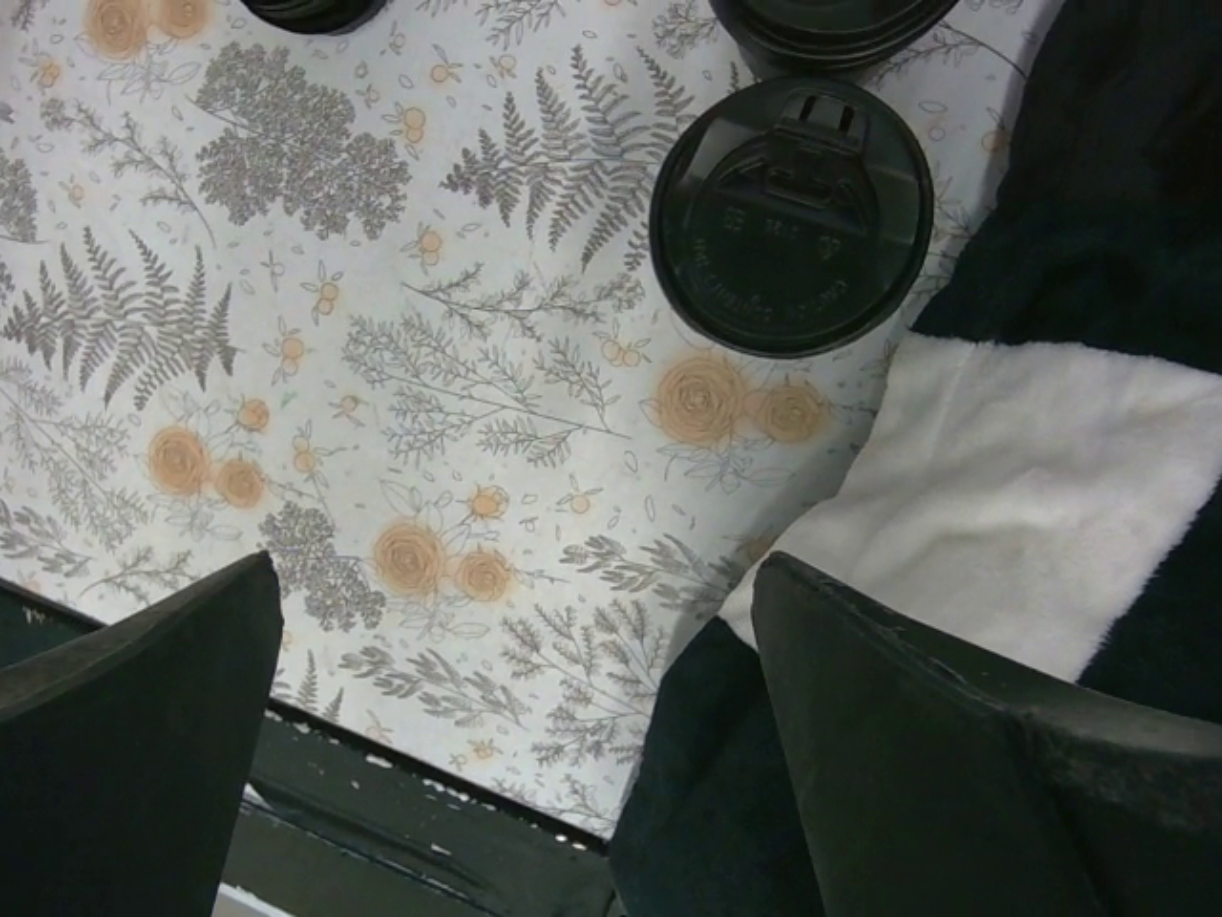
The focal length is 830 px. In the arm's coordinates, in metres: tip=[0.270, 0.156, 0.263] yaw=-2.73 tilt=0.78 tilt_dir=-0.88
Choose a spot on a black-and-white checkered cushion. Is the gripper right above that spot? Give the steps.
Black-and-white checkered cushion: at (1096, 478)
Spot straight below the gripper: (659, 435)
Offset right in the picture ≈ 0.135 m
Offset up in the picture ≈ 0.004 m
Picture right, in the arm's axes = (cos(yaw), sin(yaw)) = (cos(-2.73), sin(-2.73)) = (-0.916, -0.400)
Picture up, in the arm's axes = (-sin(yaw), cos(yaw)) = (0.400, -0.916)
Move = offset right * picture right + offset up * picture up = 0.135 * (-0.916, -0.400) + 0.004 * (0.400, -0.916) = (-0.122, -0.058) m
Goal = tip + move = (0.270, 0.156) + (-0.122, -0.058) = (0.148, 0.098) m
Distance to move = sqrt((-0.122)^2 + (-0.058)^2) = 0.135 m
Lined up (within 0.02 m)? 0.135 >= 0.02, so no
